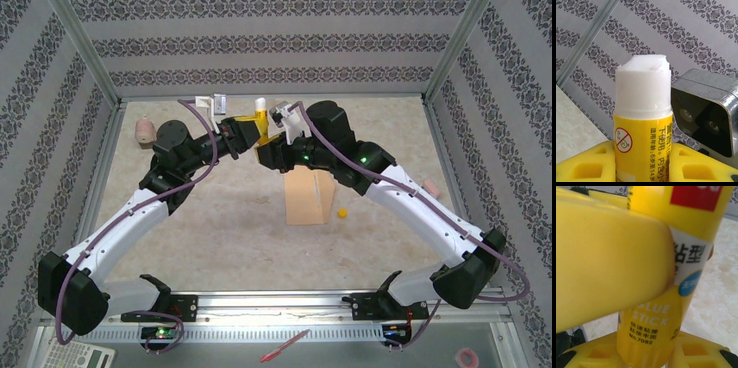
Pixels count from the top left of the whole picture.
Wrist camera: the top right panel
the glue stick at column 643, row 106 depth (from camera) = 7.2cm
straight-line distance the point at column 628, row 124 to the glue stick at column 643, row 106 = 0.9cm
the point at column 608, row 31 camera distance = 78.6cm
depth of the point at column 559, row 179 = 6.1cm
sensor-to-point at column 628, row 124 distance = 7.3cm
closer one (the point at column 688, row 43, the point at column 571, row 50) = The point at column 688, row 43
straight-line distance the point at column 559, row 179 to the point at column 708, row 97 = 7.3cm
